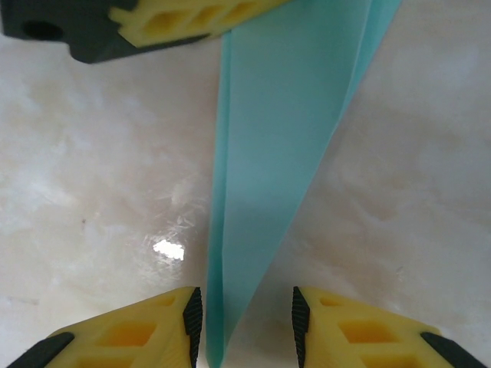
Lateral offset, tool tip to the turquoise paper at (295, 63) (m)?
Right: 0.014 m
In the direction the gripper is pointing, how far off is the turquoise paper?
[A] 0.028 m
[B] 0.059 m
[C] 0.249 m
[D] 0.121 m
[A]
